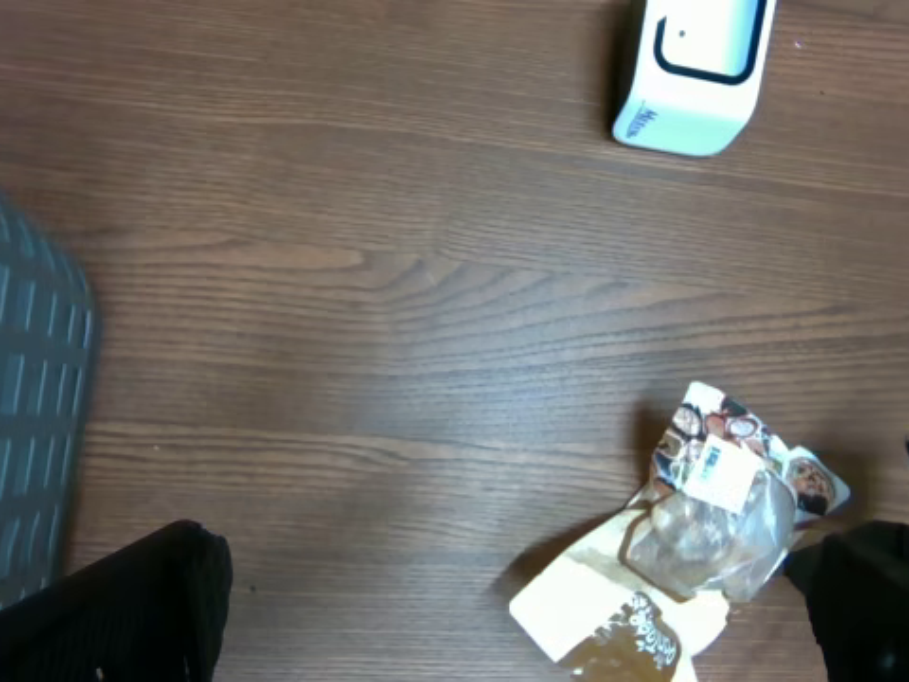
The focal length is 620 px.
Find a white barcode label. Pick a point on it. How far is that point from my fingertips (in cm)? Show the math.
Where the fingertips would meet: at (506, 561), depth ≈ 9.5 cm
White barcode label: at (718, 484), depth ≈ 38.7 cm
Ahead = object depth - fingertip depth = 38.7 - 9.5 = 29.2 cm
Right of the fingertips ≈ 13.1 cm
Down from the fingertips ≈ 5.5 cm
Distance = √(ahead² + right² + down²) = √(29.2² + 13.1² + 5.5²) = 32.5 cm
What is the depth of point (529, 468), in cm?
41.8
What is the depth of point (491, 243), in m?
0.435
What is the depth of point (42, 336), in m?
0.295
